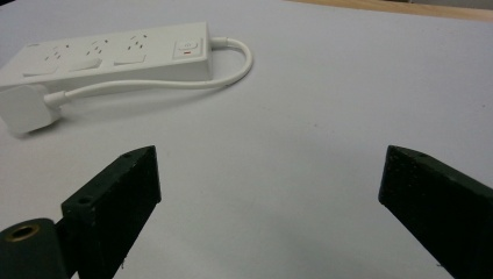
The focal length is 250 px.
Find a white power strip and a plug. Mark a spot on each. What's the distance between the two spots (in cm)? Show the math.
White power strip: at (61, 71), depth: about 24.3 cm
Plug: at (26, 113), depth: about 21.2 cm
Gap across the image: about 4.4 cm
Depth gap = 24.3 - 21.2 = 3.1 cm
Distance = sqrt(gap across the image^2 + depth gap^2) = sqrt(4.4^2 + 3.1^2) = 5.4 cm
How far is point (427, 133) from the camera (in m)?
0.19
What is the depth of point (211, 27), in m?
0.34
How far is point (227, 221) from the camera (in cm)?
15.5
